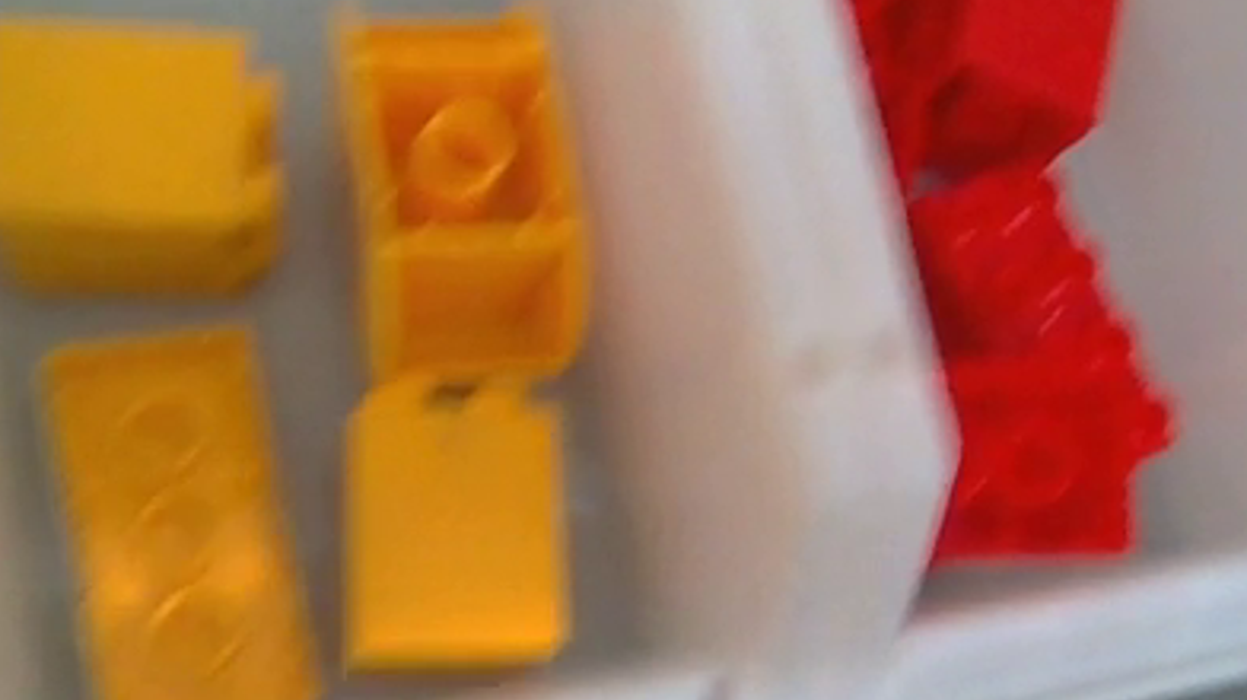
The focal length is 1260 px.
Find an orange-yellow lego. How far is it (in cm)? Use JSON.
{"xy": [195, 631], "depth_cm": 19.2}
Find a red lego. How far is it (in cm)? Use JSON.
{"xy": [1022, 58], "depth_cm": 23.1}
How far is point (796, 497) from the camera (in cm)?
15.8
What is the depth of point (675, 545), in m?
0.20
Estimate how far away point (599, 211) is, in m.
0.20
